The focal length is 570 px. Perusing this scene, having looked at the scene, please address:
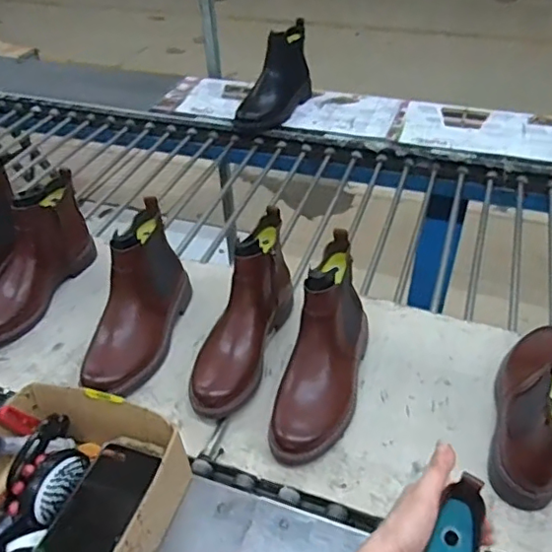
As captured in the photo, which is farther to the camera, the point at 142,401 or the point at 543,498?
the point at 142,401

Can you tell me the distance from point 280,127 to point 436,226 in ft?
1.355

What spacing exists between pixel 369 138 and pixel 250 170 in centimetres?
27.5

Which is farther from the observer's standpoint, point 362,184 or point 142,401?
point 362,184

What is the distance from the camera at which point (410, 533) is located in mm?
440

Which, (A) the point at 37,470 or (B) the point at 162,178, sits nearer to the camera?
(A) the point at 37,470

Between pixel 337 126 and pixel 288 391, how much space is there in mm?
752

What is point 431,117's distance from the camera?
127.6 centimetres

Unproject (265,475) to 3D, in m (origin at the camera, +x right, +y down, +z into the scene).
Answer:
(-0.012, 0.240, 0.684)

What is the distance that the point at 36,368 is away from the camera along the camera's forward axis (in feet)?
2.678

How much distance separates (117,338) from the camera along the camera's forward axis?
2.597 feet

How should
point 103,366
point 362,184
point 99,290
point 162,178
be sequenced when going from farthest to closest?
point 162,178
point 362,184
point 99,290
point 103,366

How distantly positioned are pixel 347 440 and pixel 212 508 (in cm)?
19.1

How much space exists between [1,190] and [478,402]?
0.814m

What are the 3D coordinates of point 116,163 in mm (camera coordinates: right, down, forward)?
(-391, -277, 1394)

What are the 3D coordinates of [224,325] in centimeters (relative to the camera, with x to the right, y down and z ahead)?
(-6.9, 6.6, 75.8)

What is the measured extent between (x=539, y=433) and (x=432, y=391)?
203mm

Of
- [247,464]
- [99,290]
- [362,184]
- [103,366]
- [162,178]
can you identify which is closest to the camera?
[247,464]

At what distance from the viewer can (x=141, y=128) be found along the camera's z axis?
137.8cm

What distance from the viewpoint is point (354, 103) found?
134.4 cm

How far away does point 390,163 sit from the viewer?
1200 mm

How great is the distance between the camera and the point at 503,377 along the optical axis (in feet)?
2.483

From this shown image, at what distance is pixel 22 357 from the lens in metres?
0.837
